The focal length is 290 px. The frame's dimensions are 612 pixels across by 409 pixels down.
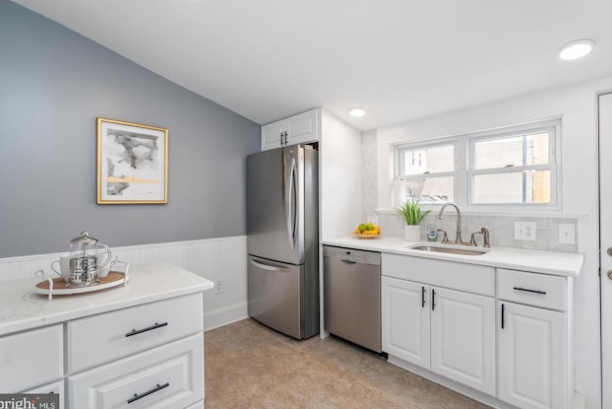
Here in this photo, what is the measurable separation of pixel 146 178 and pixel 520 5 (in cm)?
277

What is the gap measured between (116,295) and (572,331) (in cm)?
245

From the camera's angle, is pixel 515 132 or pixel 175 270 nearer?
pixel 175 270

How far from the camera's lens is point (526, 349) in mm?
1610

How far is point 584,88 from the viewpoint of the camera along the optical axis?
186cm

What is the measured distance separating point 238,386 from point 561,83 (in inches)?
116

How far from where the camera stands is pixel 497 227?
7.38ft

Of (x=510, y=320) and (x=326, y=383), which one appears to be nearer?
(x=510, y=320)

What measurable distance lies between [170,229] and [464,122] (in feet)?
8.93

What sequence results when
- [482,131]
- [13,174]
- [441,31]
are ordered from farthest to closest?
[482,131], [13,174], [441,31]

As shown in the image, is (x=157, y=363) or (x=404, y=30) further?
(x=404, y=30)

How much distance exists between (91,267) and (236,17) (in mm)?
1641

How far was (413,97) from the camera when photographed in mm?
2345

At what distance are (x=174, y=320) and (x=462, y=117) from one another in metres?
2.51

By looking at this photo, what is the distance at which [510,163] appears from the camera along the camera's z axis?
7.64ft

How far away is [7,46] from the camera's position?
1.98 m

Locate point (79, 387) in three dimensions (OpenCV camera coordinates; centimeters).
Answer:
(-83, 67, 107)

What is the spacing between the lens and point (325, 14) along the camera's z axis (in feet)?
5.62

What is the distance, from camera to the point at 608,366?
1.76 metres

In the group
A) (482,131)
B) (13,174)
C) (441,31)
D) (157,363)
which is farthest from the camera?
(482,131)

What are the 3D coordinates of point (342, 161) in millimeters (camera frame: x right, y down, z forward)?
(368, -431, 2924)

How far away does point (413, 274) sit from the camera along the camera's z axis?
209cm

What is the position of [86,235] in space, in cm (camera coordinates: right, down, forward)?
(-103, 14, 137)
